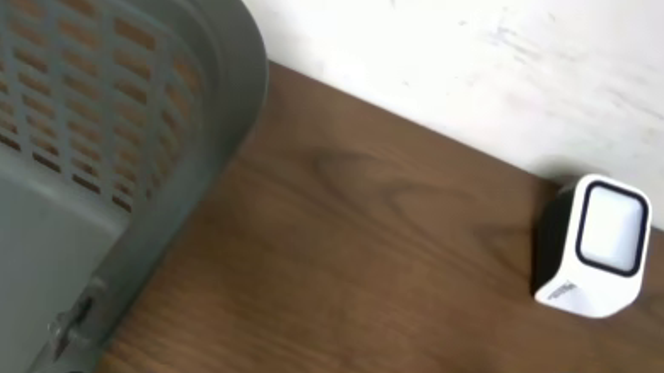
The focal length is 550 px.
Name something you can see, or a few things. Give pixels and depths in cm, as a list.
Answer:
- scanner (596,247): 53.1 cm

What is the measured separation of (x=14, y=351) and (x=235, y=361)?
171mm

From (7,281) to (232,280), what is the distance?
0.181m

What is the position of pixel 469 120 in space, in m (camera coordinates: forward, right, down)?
(0.609, 0.148, -0.072)

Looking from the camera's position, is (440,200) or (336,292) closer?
(336,292)

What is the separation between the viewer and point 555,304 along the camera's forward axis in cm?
56.3

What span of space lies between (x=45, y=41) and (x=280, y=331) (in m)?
0.287

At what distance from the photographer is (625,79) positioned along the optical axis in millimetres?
512

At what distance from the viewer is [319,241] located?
0.526 meters

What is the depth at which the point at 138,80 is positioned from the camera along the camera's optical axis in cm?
33.5

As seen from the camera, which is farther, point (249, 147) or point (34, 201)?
point (249, 147)

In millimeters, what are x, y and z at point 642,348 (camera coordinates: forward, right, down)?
(580, 326, 170)

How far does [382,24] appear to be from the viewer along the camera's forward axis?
0.535 metres

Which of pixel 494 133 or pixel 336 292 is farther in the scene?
pixel 494 133

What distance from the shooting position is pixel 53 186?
0.475 meters

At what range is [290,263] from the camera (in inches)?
19.97

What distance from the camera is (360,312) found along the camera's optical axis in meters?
0.505

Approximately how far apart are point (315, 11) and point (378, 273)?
0.261 meters
